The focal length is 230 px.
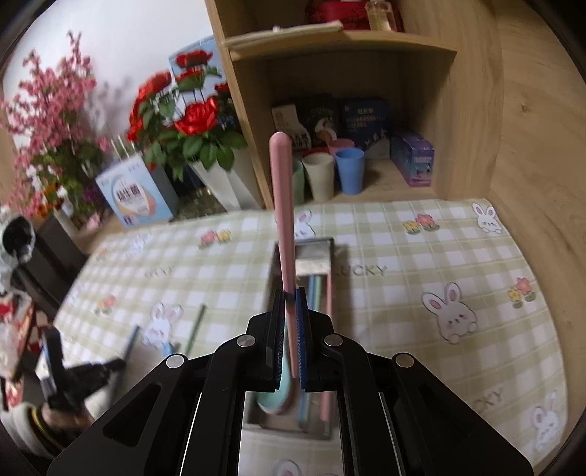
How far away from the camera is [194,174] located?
722 mm

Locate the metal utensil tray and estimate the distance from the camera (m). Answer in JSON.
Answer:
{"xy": [314, 253], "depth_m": 0.378}

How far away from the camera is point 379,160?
660mm

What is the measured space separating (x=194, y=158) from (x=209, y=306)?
30.1 centimetres

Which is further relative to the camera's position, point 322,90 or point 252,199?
point 322,90

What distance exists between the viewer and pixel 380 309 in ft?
0.955

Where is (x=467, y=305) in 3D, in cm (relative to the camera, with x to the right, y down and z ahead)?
(26.8, 9.3, 25.3)

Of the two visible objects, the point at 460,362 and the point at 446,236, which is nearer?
the point at 460,362

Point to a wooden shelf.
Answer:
(344, 48)

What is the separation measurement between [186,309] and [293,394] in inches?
9.31

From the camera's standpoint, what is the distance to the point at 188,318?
0.345m

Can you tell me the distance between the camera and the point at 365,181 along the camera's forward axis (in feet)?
1.907

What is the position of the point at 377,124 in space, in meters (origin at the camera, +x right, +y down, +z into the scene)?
(0.271, -0.362, 0.586)

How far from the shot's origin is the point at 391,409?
0.172 feet

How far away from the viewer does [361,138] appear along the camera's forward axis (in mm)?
620

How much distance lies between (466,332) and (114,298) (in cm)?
69.4

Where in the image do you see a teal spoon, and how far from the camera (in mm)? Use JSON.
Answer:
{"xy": [273, 403], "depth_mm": 202}

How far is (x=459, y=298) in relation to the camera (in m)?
0.266

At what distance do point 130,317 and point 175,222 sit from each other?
350 millimetres

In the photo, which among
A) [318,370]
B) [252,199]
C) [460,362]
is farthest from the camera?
[252,199]

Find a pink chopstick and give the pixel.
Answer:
[283, 205]
